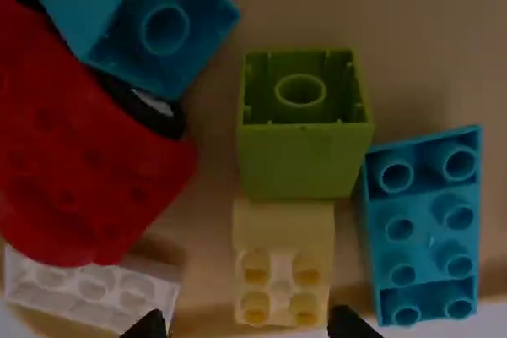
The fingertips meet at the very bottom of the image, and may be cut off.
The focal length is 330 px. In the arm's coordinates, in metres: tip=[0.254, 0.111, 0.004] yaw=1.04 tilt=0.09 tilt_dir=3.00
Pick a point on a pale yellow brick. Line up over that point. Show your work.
Pale yellow brick: pixel (283, 287)
Where the gripper would land: (250, 290)
Gap right in the image: about 0.011 m
Gap up in the image: about 0.001 m
Image right, in the arm's axes = (cos(yaw), sin(yaw)) = (cos(1.04), sin(1.04)) = (0.506, 0.862)
Image up, in the arm's axes = (-sin(yaw), cos(yaw)) = (-0.862, 0.506)
Move = gap right * image right + gap up * image up = 0.011 * (0.506, 0.862) + 0.001 * (-0.862, 0.506) = (0.005, 0.010) m
Goal = tip + move = (0.254, 0.111) + (0.005, 0.010) = (0.259, 0.121) m
Distance to move = sqrt(0.005^2 + 0.010^2) = 0.011 m
Lined up already (within 0.02 m)? 0.011 < 0.02, so yes
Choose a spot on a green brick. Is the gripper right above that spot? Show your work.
Green brick: pixel (304, 160)
Where the gripper would land: (250, 290)
Gap right in the image: about 0.015 m
Gap up in the image: about 0.046 m
Image right, in the arm's axes = (cos(yaw), sin(yaw)) = (cos(1.04), sin(1.04)) = (0.506, 0.862)
Image up, in the arm's axes = (-sin(yaw), cos(yaw)) = (-0.862, 0.506)
Move = gap right * image right + gap up * image up = 0.015 * (0.506, 0.862) + 0.046 * (-0.862, 0.506) = (-0.032, 0.036) m
Goal = tip + move = (0.254, 0.111) + (-0.032, 0.036) = (0.222, 0.147) m
Distance to move = sqrt((-0.032)^2 + 0.036^2) = 0.048 m
Lined up (within 0.02 m)? 0.048 >= 0.02, so no
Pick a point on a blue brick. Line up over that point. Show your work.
Blue brick: pixel (427, 225)
Where the gripper would land: (250, 290)
Gap right in the image: about 0.052 m
Gap up in the image: about 0.026 m
Image right, in the arm's axes = (cos(yaw), sin(yaw)) = (cos(1.04), sin(1.04)) = (0.506, 0.862)
Image up, in the arm's axes = (-sin(yaw), cos(yaw)) = (-0.862, 0.506)
Move = gap right * image right + gap up * image up = 0.052 * (0.506, 0.862) + 0.026 * (-0.862, 0.506) = (0.004, 0.058) m
Goal = tip + move = (0.254, 0.111) + (0.004, 0.058) = (0.258, 0.169) m
Distance to move = sqrt(0.004^2 + 0.058^2) = 0.058 m
Lined up already (within 0.02 m)? 0.058 >= 0.02, so no
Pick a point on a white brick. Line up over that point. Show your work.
White brick: pixel (89, 291)
Where the gripper would land: (250, 290)
Gap right in the image: about -0.060 m
Gap up in the image: about -0.008 m
Image right, in the arm's axes = (cos(yaw), sin(yaw)) = (cos(1.04), sin(1.04)) = (0.506, 0.862)
Image up, in the arm's axes = (-sin(yaw), cos(yaw)) = (-0.862, 0.506)
Move = gap right * image right + gap up * image up = -0.060 * (0.506, 0.862) + (-0.008) * (-0.862, 0.506) = (-0.023, -0.056) m
Goal = tip + move = (0.254, 0.111) + (-0.023, -0.056) = (0.231, 0.055) m
Distance to move = sqrt((-0.023)^2 + (-0.056)^2) = 0.061 m
Lined up already (within 0.02 m)? 0.061 >= 0.02, so no
